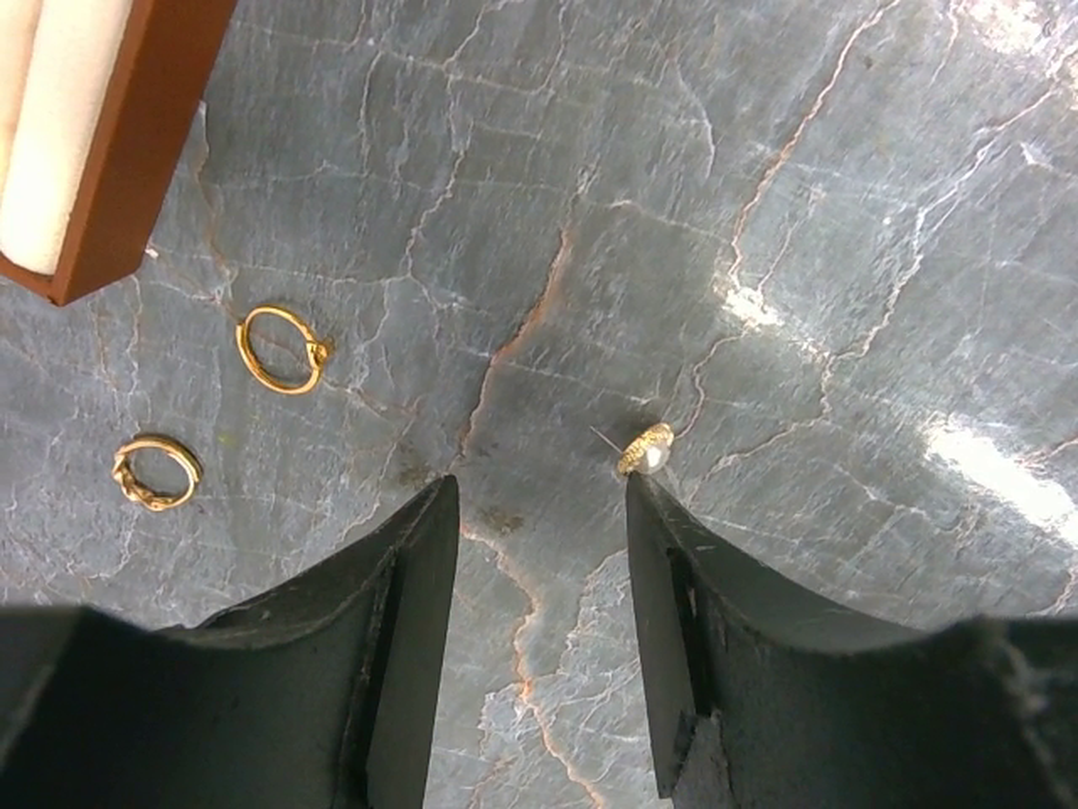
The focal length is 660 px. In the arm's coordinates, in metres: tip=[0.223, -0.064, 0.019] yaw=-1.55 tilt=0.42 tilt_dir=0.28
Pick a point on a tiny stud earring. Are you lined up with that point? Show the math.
Tiny stud earring: pixel (645, 455)
Going straight down, the gripper lands at: (548, 462)
Offset right in the picture ≈ 0.023 m
Offset up in the picture ≈ 0.004 m
Picture right, in the arm's axes = (cos(yaw), sin(yaw)) = (cos(-1.55), sin(-1.55)) = (0.021, -1.000)
Picture up, in the arm's axes = (-sin(yaw), cos(yaw)) = (1.000, 0.021)
Move = offset right · picture right + offset up · picture up = 0.023 · (0.021, -1.000) + 0.004 · (1.000, 0.021) = (0.004, -0.023) m
Target = tip + move = (0.223, -0.064) + (0.004, -0.023) = (0.227, -0.087) m
Length of the move = √(0.004² + (-0.023)²) = 0.023 m
Lined up (within 0.02 m)? 0.023 ≥ 0.02, so no
